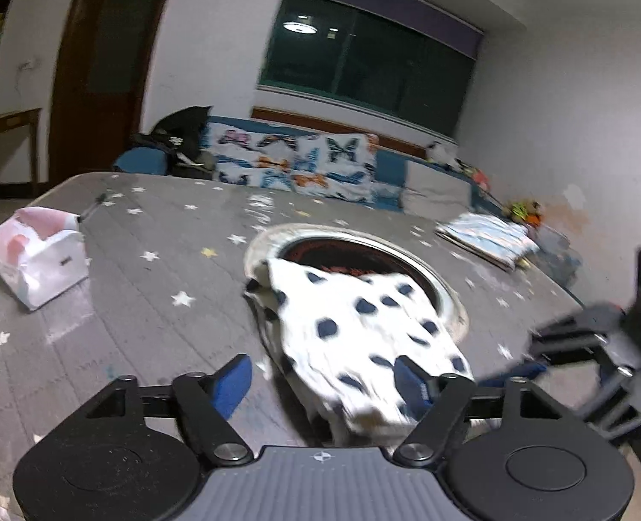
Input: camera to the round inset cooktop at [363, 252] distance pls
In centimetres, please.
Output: 51.5 cm
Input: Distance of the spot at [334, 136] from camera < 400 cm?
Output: Yep
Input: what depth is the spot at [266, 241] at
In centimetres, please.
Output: 46.1 cm
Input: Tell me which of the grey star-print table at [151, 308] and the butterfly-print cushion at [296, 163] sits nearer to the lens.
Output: The grey star-print table
